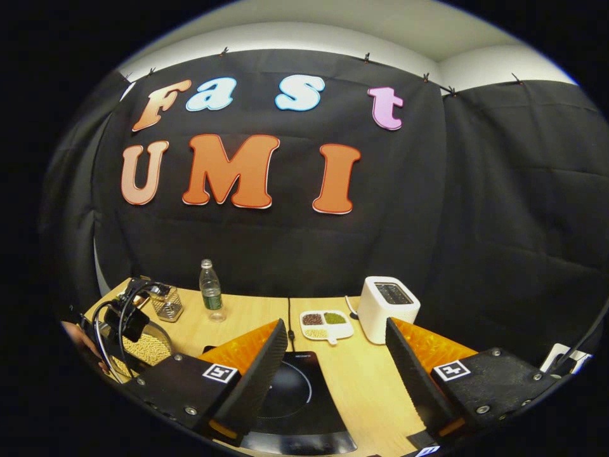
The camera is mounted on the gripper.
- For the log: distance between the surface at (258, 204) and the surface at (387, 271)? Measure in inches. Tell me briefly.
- The surface at (258, 204) and the surface at (387, 271) sit about 23.2 inches from each other.
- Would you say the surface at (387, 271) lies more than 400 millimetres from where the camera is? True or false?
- True
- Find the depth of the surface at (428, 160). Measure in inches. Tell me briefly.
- The camera is separated from the surface at (428, 160) by 27.9 inches.
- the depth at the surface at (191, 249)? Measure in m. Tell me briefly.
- The distance between the lens and the surface at (191, 249) is 0.685 metres.
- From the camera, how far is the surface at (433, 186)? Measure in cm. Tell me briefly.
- The surface at (433, 186) sits 73.1 centimetres from the camera.
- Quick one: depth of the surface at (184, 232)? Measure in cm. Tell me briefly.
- The z-distance from the camera to the surface at (184, 232) is 66.9 centimetres.
